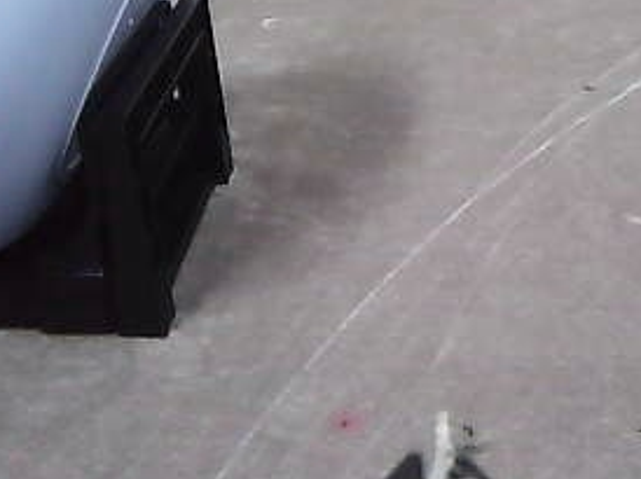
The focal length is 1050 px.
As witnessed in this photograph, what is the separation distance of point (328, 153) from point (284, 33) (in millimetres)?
145

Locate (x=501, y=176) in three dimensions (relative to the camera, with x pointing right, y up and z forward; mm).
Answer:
(75, 27, 434)

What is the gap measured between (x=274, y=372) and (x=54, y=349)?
0.075 metres

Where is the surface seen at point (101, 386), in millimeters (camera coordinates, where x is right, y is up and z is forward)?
(-67, -46, 337)

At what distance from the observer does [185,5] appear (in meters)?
0.394

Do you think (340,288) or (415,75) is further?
(415,75)

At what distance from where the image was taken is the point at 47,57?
0.927 feet

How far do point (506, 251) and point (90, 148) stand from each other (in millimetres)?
153

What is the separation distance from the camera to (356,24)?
589 millimetres

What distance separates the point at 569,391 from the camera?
31.5cm

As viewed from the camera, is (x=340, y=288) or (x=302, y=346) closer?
(x=302, y=346)

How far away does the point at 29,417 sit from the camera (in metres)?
0.327

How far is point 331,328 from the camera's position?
354mm

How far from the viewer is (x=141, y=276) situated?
1.146 ft

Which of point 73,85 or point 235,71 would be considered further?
point 235,71

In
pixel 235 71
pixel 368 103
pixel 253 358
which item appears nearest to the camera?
pixel 253 358

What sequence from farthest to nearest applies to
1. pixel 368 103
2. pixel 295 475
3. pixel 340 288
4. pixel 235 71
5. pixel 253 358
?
pixel 235 71, pixel 368 103, pixel 340 288, pixel 253 358, pixel 295 475

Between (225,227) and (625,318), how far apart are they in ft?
0.521

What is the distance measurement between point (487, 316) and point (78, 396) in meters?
0.133

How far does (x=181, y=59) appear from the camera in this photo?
377 millimetres

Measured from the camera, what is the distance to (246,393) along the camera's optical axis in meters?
0.329

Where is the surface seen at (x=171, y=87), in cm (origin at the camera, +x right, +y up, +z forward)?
(-4.9, 5.1, 36.5)

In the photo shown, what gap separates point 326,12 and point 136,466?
365 millimetres
